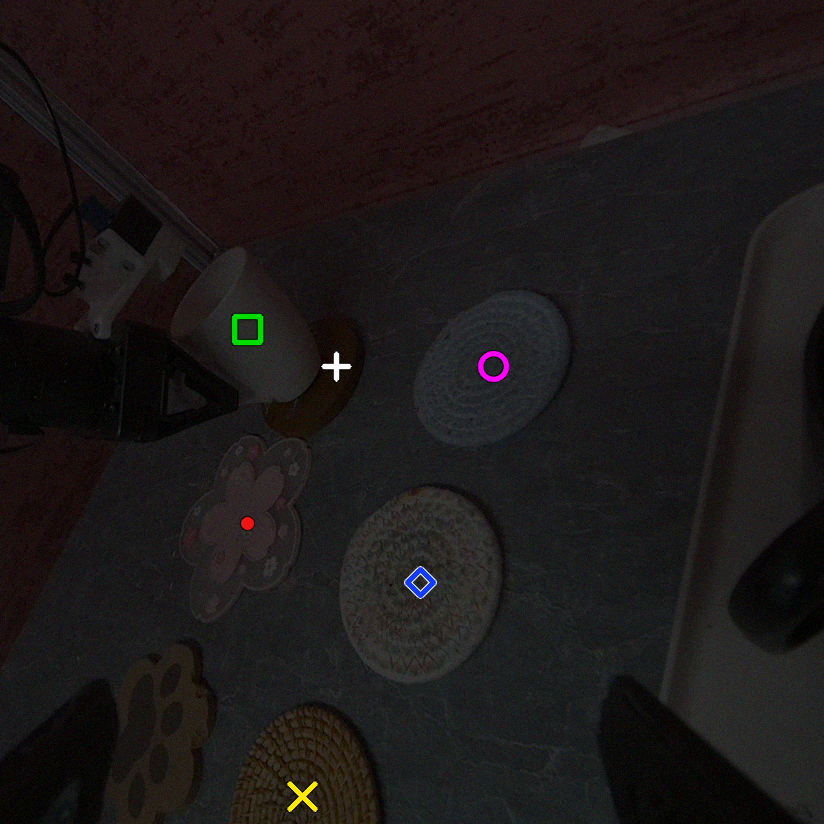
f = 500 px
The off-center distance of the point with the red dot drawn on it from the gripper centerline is 0.081 m left.
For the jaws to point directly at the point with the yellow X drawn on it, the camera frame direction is down.
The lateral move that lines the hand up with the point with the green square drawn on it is 0.069 m left.
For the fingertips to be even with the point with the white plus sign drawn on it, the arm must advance 0.330 m.
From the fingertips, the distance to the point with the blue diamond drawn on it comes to 0.198 m.
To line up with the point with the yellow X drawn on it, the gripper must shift left.
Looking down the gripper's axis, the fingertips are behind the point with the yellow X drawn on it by 0.098 m.
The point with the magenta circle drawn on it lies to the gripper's right.
